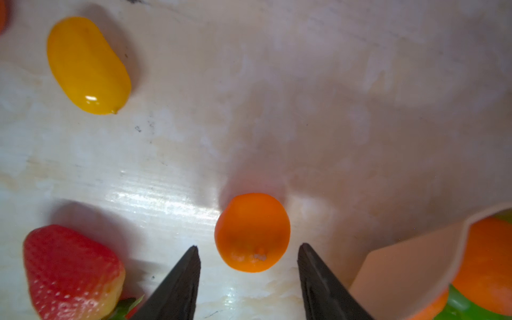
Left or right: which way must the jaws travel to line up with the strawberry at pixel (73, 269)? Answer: Left
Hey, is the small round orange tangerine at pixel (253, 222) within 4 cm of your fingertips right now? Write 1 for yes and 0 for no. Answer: 1
